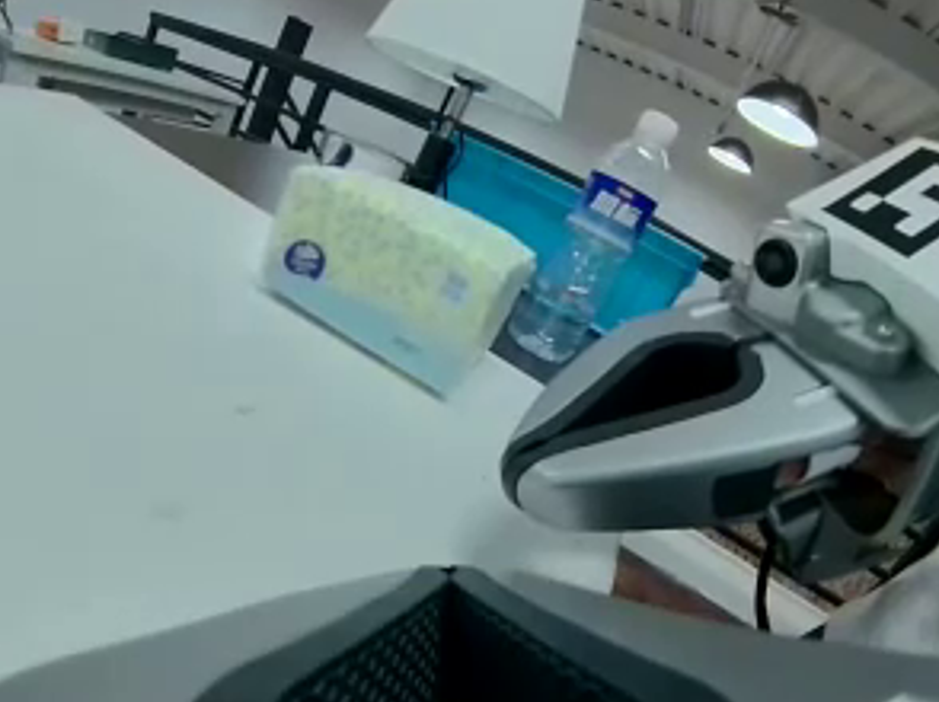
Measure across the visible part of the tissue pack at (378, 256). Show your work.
Physical size ≈ 14.0 cm
Opposite edges: (281, 198), (498, 328)
Size in pixels = √((498 − 281)² + (328 − 198)²) = 253 px
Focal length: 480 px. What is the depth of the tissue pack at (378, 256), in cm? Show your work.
Depth = focal length × physical size ÷ size in pixels = 480 × 14.0 ÷ 253 = 26.6 cm
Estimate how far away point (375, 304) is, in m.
0.258
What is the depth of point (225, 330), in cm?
22.5
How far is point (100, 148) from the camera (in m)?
0.384
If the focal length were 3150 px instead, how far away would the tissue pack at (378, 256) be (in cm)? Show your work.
Depth = focal length × physical size ÷ size in pixels = 3150 × 14.0 ÷ 253 = 174.3 cm
